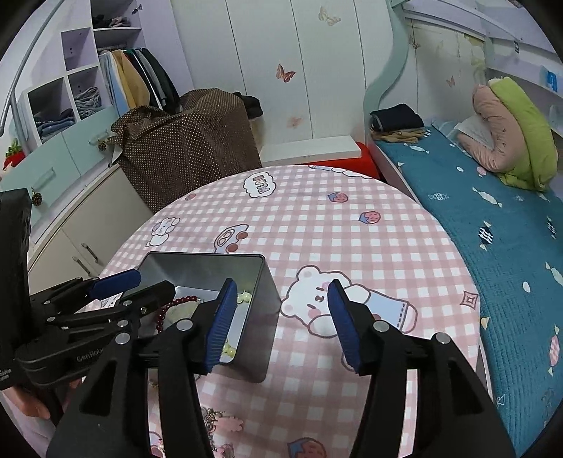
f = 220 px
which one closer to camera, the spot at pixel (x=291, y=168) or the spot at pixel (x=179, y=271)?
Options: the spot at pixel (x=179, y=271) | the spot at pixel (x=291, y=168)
the spot at pixel (x=179, y=271)
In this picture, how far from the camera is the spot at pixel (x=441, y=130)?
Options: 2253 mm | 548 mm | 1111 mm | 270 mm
1111 mm
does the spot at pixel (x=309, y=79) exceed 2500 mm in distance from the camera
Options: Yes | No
No
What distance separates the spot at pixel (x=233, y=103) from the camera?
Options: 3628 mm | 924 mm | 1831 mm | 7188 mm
924 mm
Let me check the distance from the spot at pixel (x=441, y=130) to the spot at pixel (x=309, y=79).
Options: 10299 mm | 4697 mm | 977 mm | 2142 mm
977 mm
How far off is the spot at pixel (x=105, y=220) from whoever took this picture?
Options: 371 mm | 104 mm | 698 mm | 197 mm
698 mm
